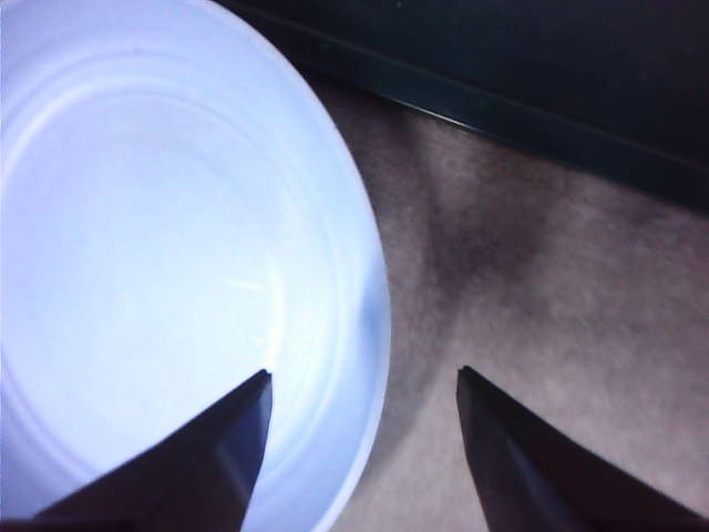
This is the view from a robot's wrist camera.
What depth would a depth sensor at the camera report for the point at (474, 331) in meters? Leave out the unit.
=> 0.147
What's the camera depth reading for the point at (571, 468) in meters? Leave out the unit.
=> 0.076
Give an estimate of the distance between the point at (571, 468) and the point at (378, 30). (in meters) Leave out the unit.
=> 0.124
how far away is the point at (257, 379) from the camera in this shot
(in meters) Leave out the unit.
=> 0.113
